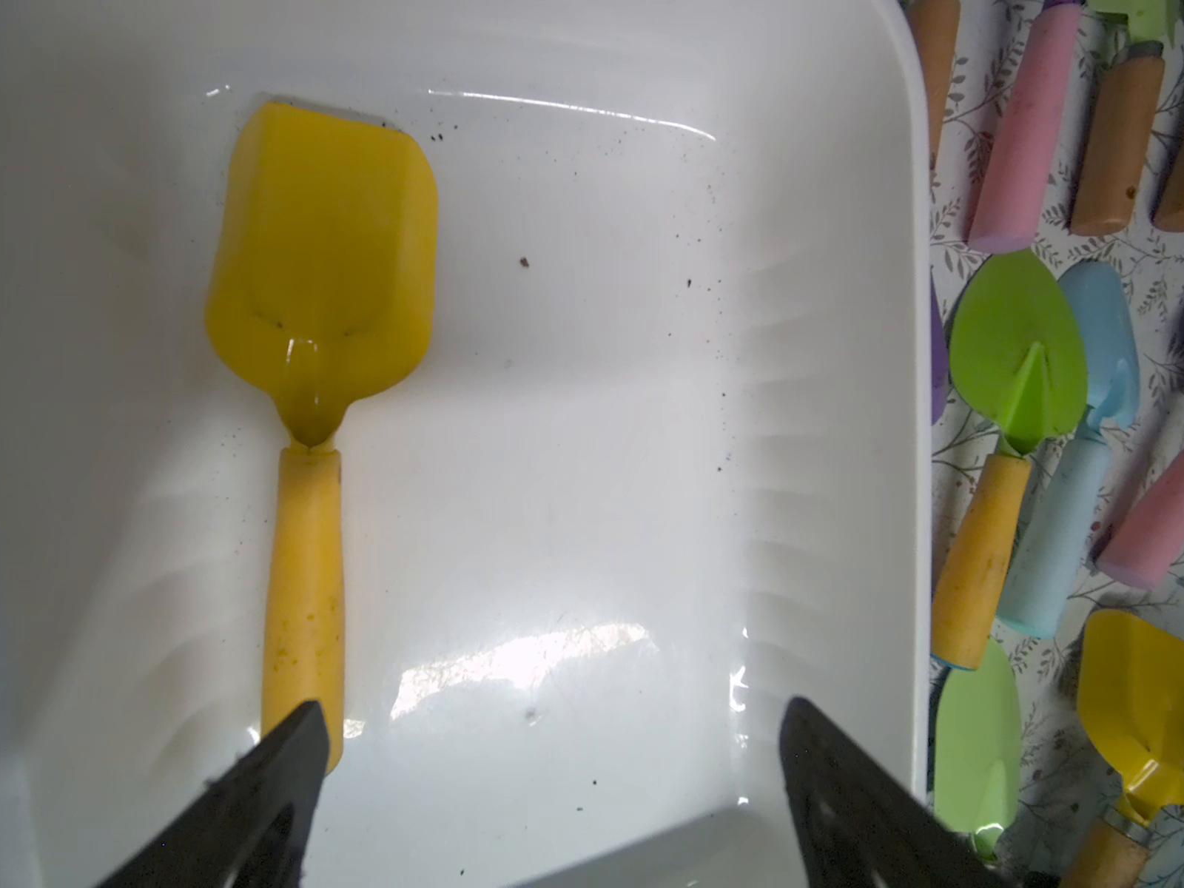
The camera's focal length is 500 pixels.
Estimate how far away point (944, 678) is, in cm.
27.6
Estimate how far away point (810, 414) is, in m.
0.19
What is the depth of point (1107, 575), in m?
0.30
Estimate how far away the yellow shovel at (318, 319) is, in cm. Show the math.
Actual size ~ 14.9 cm
Edge pixels: (264, 652), (351, 121)
Apparent size = sqrt((351 - 264)**2 + (652 - 121)**2) = 538 px
Distance = focal length * actual size / apparent size = 500 * 14.9 / 538 = 13.8 cm
